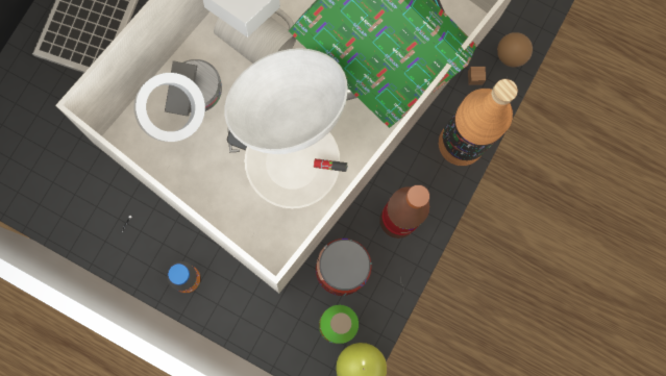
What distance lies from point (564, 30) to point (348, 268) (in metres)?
1.261

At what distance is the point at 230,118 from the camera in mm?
1244

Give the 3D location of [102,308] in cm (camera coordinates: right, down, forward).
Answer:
(-33.6, 17.6, 122.0)

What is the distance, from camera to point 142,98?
4.191 feet

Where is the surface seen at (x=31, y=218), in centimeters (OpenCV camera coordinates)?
(-49.3, 5.0, 136.3)

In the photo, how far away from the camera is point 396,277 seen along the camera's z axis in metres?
1.373

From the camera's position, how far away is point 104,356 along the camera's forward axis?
6.711 ft

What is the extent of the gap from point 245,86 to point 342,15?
0.605ft

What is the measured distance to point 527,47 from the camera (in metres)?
1.399

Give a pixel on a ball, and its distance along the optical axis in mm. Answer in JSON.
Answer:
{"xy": [514, 49], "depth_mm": 1395}

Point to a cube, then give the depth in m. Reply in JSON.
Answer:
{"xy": [476, 75], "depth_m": 1.416}

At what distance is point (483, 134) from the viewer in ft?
4.009

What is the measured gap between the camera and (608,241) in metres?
2.156

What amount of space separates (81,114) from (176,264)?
10.53 inches

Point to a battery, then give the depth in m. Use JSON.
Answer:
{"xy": [330, 165], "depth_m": 1.265}

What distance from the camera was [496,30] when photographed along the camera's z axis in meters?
1.458
